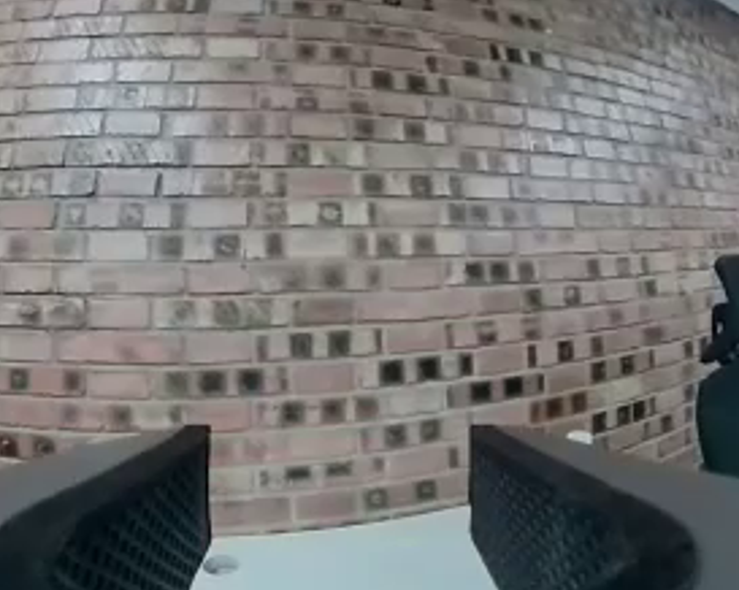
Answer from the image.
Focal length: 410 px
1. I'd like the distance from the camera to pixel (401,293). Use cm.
Looks like 77 centimeters.
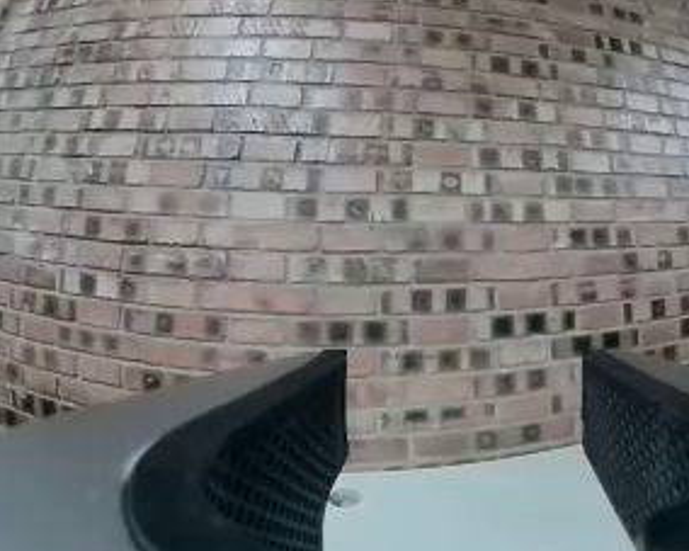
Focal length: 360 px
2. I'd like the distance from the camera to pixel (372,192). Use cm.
Looks like 72 centimeters.
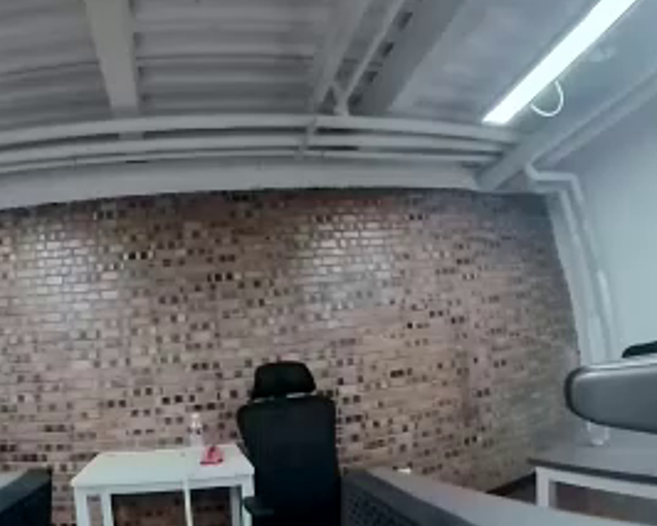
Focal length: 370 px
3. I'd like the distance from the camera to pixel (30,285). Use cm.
Looks like 171 centimeters.
